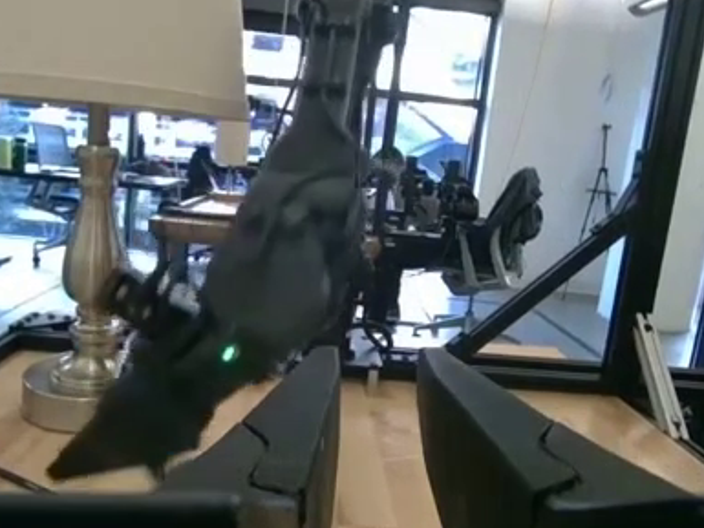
Depth of the point at (55, 401) from the viewer? Answer in metres. Round it. Answer: 0.5 m
distance from camera to the point at (618, 355)? Answer in metres. Round it. Answer: 0.7 m
For my depth test, please say which of the point at (684, 269) and the point at (525, 59) is the farther object. Answer: the point at (525, 59)
At what distance from the camera does the point at (615, 75) appear? Answer in metres. Round it. Answer: 4.2 m
More than 0.1 m between the camera and the point at (234, 437)? (yes/no) Answer: no
